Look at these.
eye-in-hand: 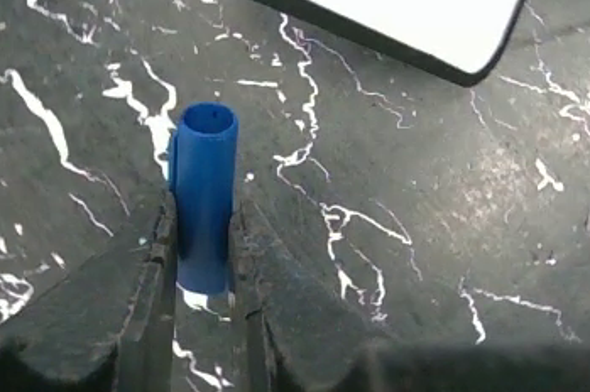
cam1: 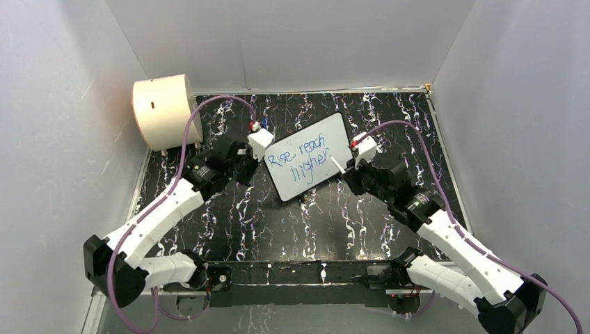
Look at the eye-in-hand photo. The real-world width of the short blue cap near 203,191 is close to one centimetre.
